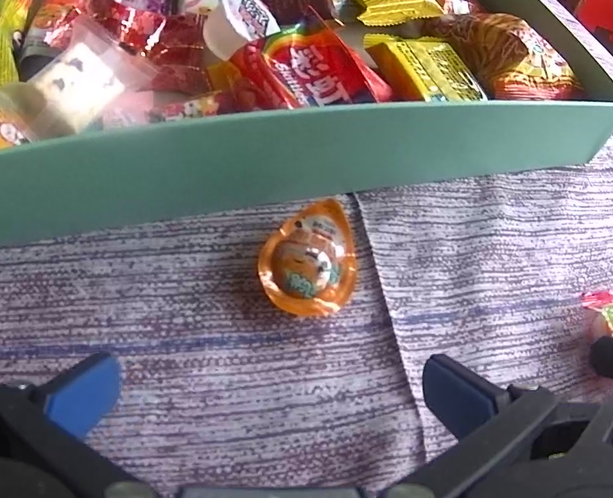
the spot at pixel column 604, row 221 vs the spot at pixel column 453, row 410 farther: the spot at pixel column 604, row 221
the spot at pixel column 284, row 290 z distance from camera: 18 cm
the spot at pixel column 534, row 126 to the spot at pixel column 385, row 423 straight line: 16 cm
